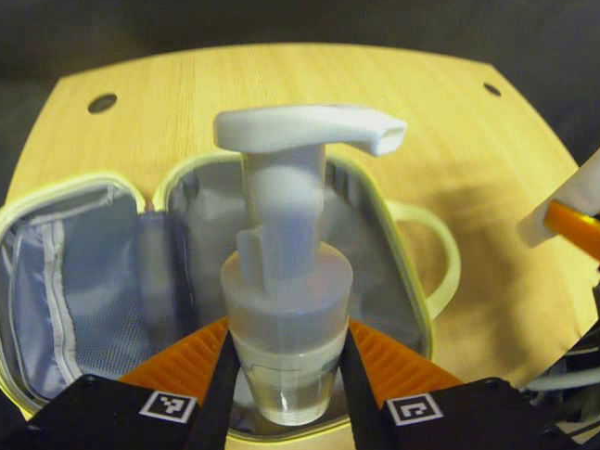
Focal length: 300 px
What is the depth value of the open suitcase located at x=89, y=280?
I'd say 9.6 inches.
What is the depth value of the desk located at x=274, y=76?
I'd say 19.0 inches.
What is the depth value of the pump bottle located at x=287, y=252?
I'd say 3.5 inches.
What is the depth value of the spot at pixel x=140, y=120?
I'd say 15.5 inches.
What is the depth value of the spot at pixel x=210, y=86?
I'd say 17.7 inches.
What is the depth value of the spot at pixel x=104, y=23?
I'd say 12.5 inches.
